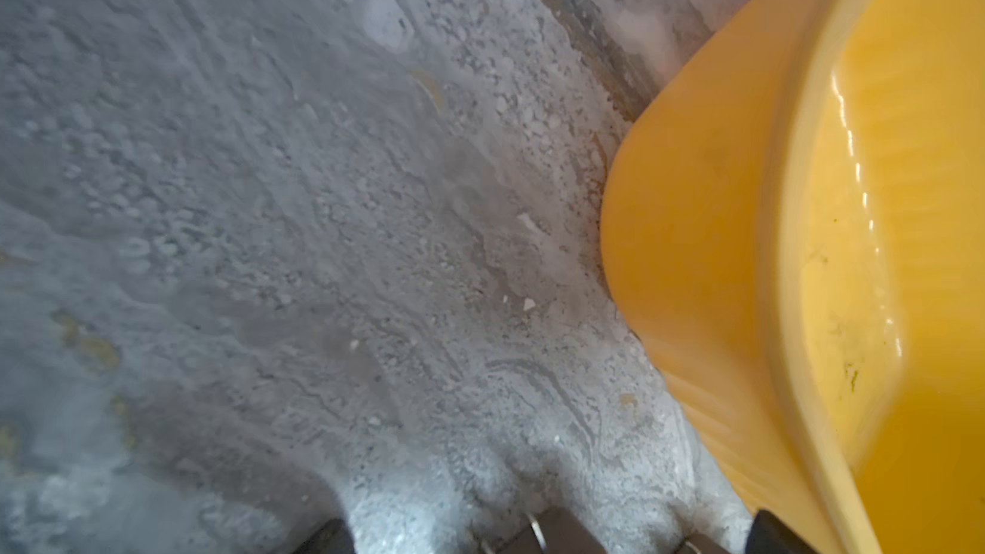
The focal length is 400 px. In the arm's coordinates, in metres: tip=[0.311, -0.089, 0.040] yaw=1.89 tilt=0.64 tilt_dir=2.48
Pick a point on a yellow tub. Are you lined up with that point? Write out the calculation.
Yellow tub: pixel (840, 201)
Spot straight below the gripper: (503, 479)
Gap right in the picture ≈ 0.163 m
Gap up in the picture ≈ 0.081 m
Picture right, in the arm's axes = (cos(yaw), sin(yaw)) = (cos(1.89), sin(1.89)) = (-0.314, 0.949)
Picture up, in the arm's axes = (-sin(yaw), cos(yaw)) = (-0.949, -0.314)
Move = gap right * picture right + gap up * picture up = 0.163 * (-0.314, 0.949) + 0.081 * (-0.949, -0.314) = (-0.128, 0.129) m
Target = tip + move = (0.311, -0.089) + (-0.128, 0.129) = (0.183, 0.040) m
Length of the move = sqrt((-0.128)^2 + 0.129^2) = 0.182 m
Lined up (within 0.02 m)? 0.182 >= 0.02, so no
